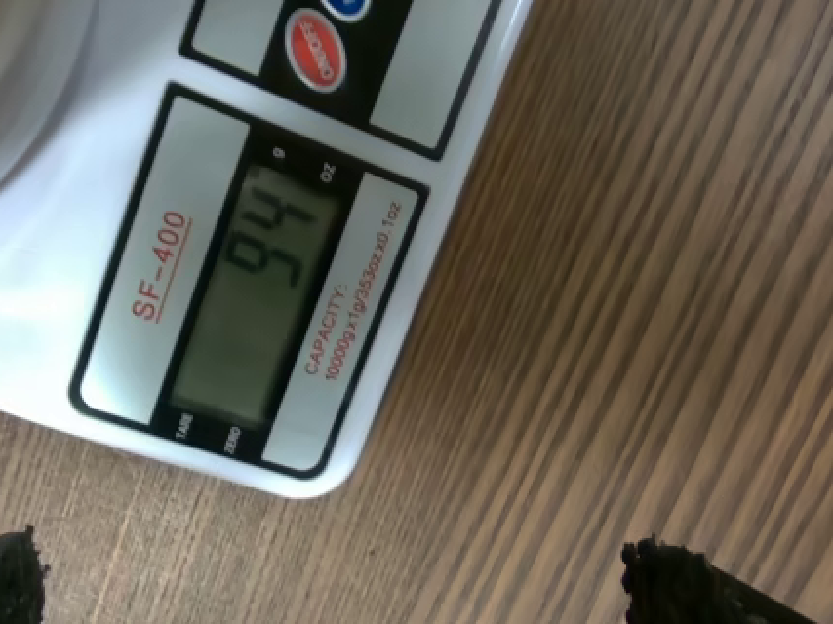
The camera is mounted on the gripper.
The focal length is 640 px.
**If a hook dragged the display horizontally until it reached the nearer side edge of the picture, would it move right or left?
A: right
B: left**
B: left

**Would you need to subtract from the display's x-coordinate to reach the centre's x?
A: yes
B: no**
B: no

